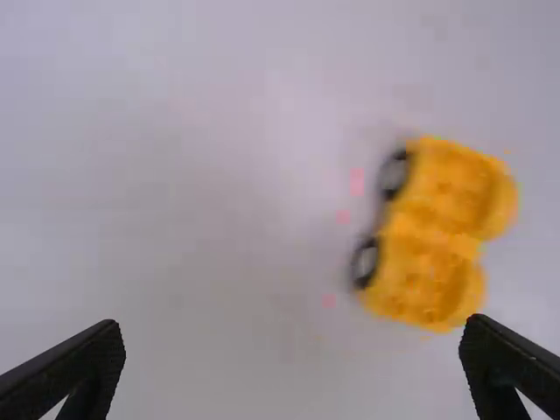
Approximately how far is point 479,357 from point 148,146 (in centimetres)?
16.7

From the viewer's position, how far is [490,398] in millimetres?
81

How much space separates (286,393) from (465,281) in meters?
0.114

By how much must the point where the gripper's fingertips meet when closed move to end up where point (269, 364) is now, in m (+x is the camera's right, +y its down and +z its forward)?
(-0.010, 0.050, 0.096)

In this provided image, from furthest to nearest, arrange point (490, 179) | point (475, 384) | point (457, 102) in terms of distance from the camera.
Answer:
1. point (457, 102)
2. point (490, 179)
3. point (475, 384)

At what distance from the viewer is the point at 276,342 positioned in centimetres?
19.0

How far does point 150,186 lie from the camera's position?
179 mm

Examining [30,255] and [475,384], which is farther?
[30,255]

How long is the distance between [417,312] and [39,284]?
0.196m

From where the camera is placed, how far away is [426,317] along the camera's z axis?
170mm

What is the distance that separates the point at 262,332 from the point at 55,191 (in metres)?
0.132

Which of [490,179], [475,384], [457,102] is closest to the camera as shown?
[475,384]

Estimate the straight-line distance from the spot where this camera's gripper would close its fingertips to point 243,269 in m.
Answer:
0.094

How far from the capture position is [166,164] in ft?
0.585

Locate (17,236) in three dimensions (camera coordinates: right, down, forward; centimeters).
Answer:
(-14.1, 1.2, 17.6)

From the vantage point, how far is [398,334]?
0.194m

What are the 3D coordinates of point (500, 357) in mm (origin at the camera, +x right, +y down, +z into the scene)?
(47, 32, 75)

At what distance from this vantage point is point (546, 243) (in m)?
0.196

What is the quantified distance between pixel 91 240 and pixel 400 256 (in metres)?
0.158

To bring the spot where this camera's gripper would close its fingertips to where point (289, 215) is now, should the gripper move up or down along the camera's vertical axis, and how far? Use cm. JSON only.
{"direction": "up", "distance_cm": 3.3}

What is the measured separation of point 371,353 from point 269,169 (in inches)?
4.69

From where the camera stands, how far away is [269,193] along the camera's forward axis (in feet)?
0.601

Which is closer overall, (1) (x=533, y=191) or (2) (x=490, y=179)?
(2) (x=490, y=179)

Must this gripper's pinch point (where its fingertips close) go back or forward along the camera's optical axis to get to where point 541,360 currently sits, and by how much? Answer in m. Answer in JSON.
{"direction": "back", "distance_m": 0.027}

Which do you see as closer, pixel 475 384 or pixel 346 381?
pixel 475 384

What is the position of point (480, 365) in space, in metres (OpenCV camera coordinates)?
(0.047, 0.037, 0.082)

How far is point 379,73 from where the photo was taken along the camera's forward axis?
182mm
